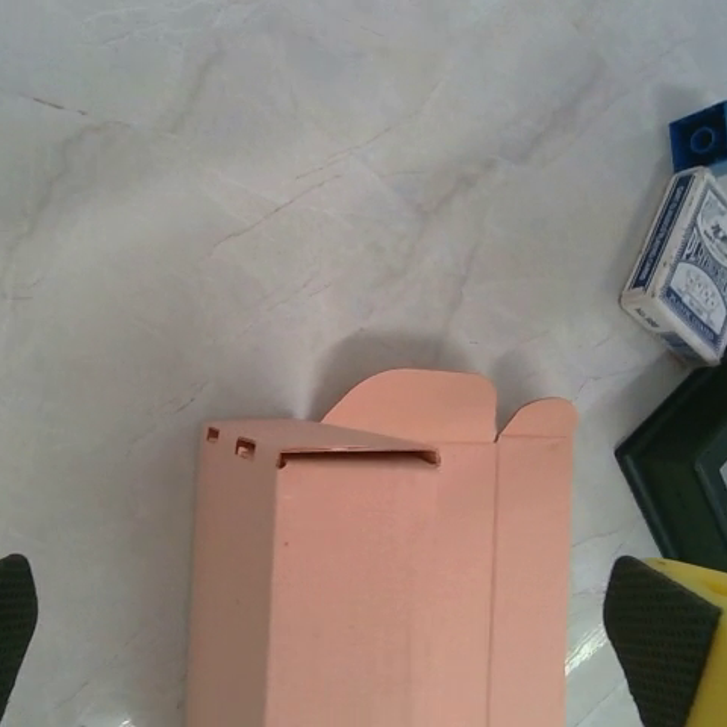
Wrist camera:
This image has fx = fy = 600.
Q: If you cut the photo in half but wanted to keep the blue block at (726, 137), which half would you throw away, right or left?
A: left
Q: If a conveyor moved the blue block at (726, 137) sideways until it reached the gripper, would it carry the blue block at (726, 137) right or left in the camera image?
A: left
